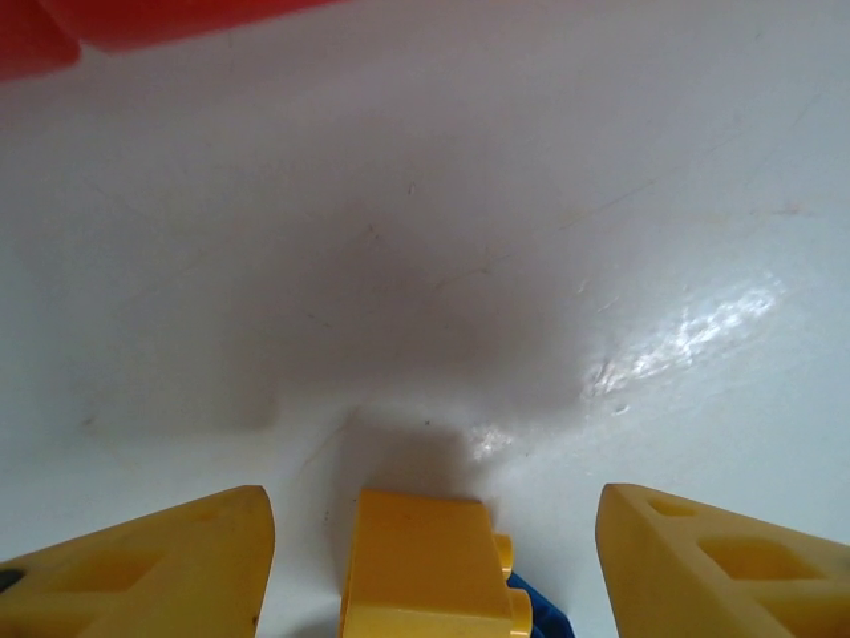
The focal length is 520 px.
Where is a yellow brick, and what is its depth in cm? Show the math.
Location: (425, 565)
Opposite edges: (349, 563), (501, 563)
Span in pixels = 501 - 349 = 152 px
Real span ~ 2.9 cm
Depth = focal length * real span / span in pixels = 520 * 2.9 / 152 = 9.9 cm
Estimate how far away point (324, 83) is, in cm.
9.3
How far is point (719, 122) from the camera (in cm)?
9.9
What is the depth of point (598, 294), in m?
0.107
